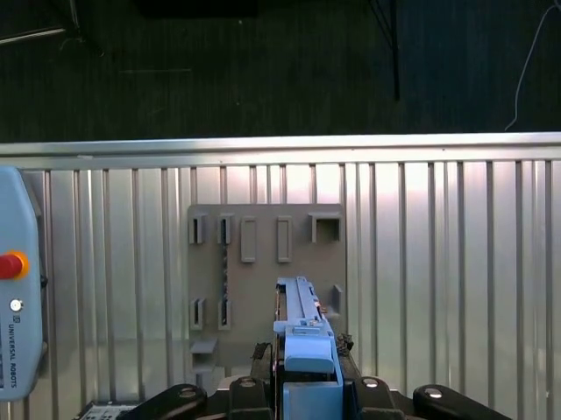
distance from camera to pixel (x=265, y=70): 125 centimetres
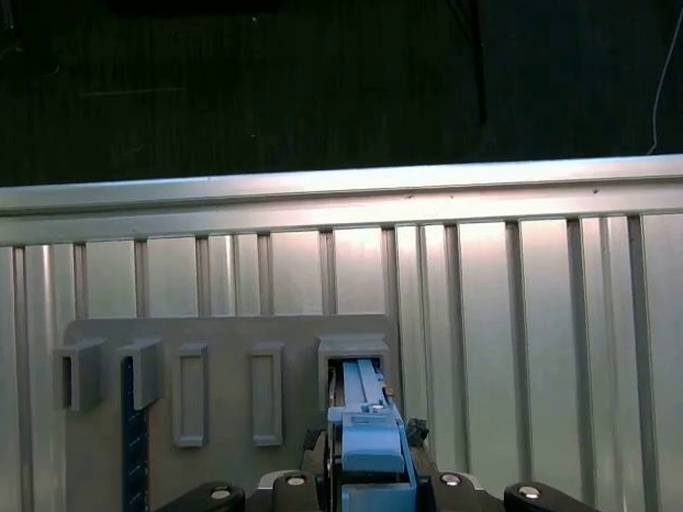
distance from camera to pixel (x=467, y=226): 28 centimetres
